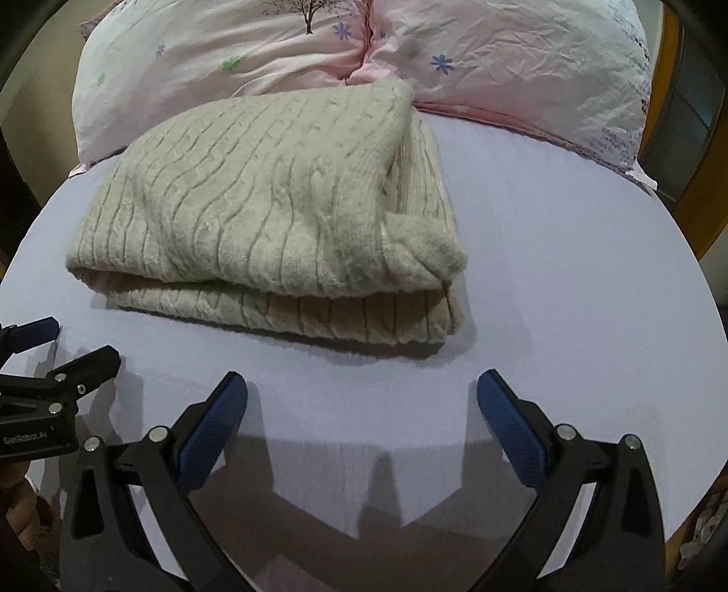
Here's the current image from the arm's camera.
- the spot at [552, 202] z distance from camera: 19.4 centimeters
- deeper of the spot at [469, 328] and the spot at [430, 507]: the spot at [469, 328]
- farther item, the spot at [519, 277] vs the spot at [397, 528]: the spot at [519, 277]
- camera range to the spot at [533, 458]: 6.6 centimeters
- the spot at [311, 243] depth estimate: 9.9 centimeters
- range the spot at [430, 507] to the spot at [397, 528]: 1.9 centimeters
